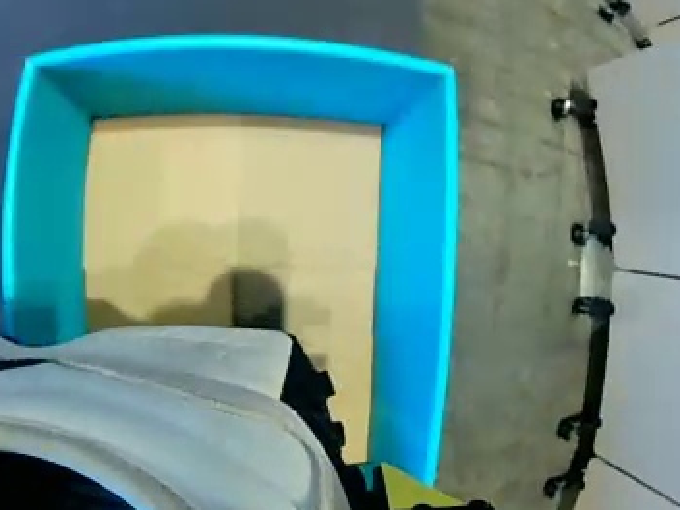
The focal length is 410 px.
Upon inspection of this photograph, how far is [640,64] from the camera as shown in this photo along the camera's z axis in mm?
1066

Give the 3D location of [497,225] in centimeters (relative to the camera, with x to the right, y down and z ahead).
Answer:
(53.9, -11.5, 133.0)

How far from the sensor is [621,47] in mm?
1528

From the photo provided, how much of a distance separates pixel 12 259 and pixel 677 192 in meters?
1.593

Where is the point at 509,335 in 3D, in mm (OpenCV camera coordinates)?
(611, 275, 1359)

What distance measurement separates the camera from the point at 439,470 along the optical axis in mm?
1313

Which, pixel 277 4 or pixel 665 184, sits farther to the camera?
pixel 665 184

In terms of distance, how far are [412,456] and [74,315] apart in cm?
31.5

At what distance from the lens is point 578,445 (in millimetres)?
1487

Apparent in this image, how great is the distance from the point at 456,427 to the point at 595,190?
112.4 cm

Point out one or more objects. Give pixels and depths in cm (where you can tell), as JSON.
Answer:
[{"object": "shoebox", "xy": [420, 248], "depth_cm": 30.4}, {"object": "white shoe", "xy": [89, 460]}]

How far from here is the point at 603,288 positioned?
142.9 cm

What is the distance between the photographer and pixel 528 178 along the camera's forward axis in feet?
4.456

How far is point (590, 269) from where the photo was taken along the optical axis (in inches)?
56.94

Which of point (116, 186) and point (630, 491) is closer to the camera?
point (116, 186)

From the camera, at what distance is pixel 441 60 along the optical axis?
1268 millimetres

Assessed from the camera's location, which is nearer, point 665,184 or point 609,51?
point 665,184

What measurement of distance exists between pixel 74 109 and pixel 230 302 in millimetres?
231
